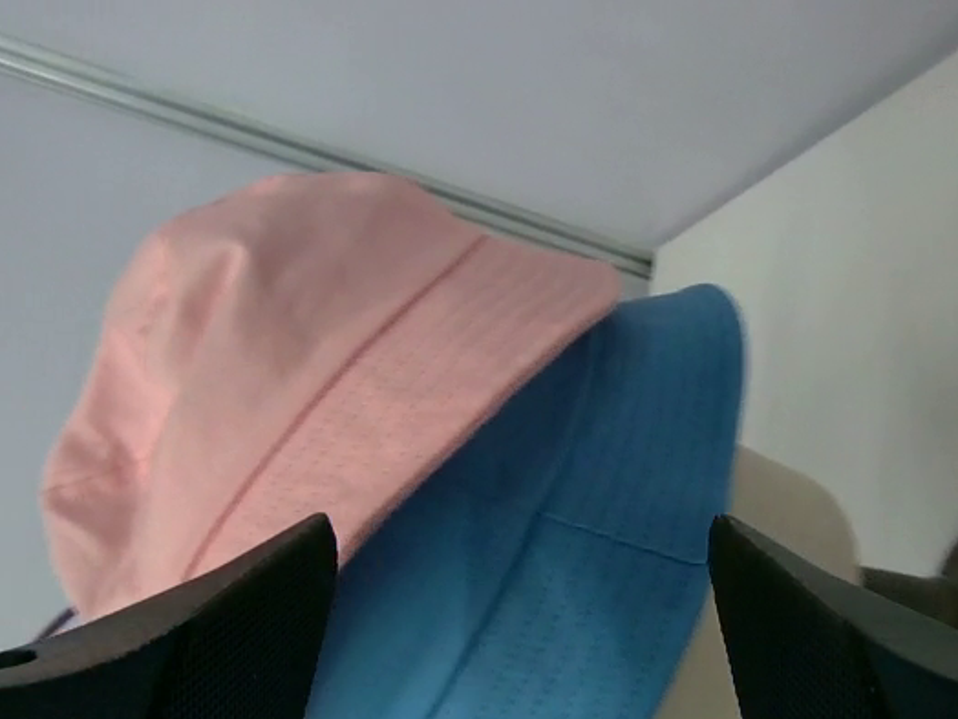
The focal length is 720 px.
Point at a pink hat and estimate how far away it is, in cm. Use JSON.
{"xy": [313, 333], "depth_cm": 19.9}
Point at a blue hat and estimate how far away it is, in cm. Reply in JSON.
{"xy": [516, 611], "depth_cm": 19.3}
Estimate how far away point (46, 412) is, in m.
0.740
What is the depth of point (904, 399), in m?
0.523
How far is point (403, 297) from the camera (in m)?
0.205
